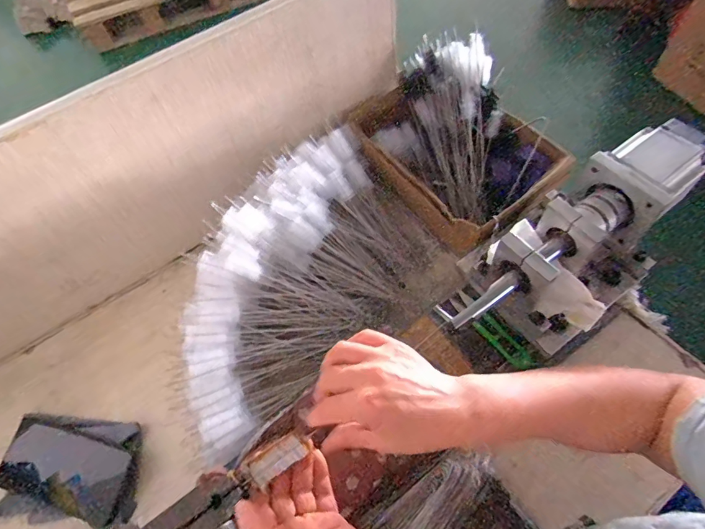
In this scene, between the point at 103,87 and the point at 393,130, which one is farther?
the point at 393,130

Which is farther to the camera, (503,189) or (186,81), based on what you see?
(503,189)

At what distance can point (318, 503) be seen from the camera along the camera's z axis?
1.191 feet

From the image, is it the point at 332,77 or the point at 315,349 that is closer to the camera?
the point at 315,349

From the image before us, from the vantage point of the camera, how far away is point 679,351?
50.9cm

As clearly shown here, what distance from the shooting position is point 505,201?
0.597 meters

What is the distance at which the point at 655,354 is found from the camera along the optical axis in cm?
51.3

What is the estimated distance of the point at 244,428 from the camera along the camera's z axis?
1.508 ft

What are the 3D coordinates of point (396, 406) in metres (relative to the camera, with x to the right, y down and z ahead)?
(0.032, 0.103, 0.309)

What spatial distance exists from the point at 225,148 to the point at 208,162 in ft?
0.102

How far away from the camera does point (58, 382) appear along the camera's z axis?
58.7 centimetres

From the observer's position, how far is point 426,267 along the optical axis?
1.975 ft

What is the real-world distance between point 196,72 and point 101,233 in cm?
24.4

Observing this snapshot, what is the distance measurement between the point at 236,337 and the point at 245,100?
0.304 metres

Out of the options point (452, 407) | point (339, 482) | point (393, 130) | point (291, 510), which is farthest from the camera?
point (393, 130)

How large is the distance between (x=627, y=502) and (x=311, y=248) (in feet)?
1.446

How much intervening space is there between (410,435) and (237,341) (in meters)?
0.229

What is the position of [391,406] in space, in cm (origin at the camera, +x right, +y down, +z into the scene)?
(2.8, 10.2, 30.7)

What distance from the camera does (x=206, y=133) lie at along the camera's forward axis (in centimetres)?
55.1

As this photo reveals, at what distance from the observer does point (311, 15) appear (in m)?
0.537

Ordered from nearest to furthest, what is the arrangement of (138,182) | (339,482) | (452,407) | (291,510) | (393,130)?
(452,407)
(291,510)
(339,482)
(138,182)
(393,130)

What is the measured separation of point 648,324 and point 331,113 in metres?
0.520

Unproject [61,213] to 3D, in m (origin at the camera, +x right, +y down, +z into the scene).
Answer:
(-0.350, -0.061, 0.513)
